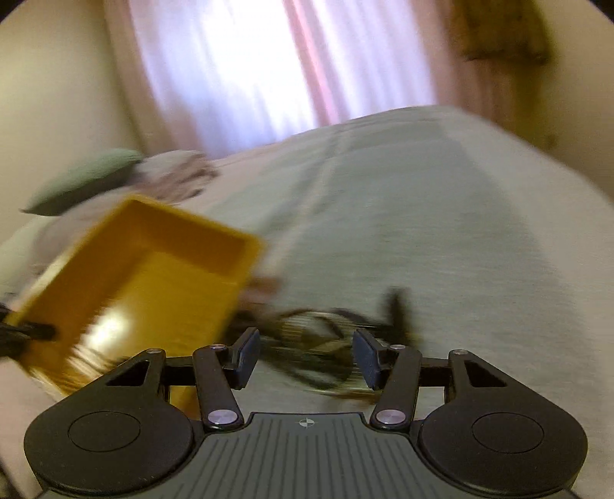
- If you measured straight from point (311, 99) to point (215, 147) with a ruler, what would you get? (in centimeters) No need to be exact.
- 80 cm.
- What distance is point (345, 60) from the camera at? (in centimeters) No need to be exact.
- 143 cm.
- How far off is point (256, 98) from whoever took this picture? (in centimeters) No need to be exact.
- 171 cm.
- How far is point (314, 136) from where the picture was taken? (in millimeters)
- 1109 mm.
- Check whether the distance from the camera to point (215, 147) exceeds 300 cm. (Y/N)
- N.
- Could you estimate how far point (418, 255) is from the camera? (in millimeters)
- 293 mm.
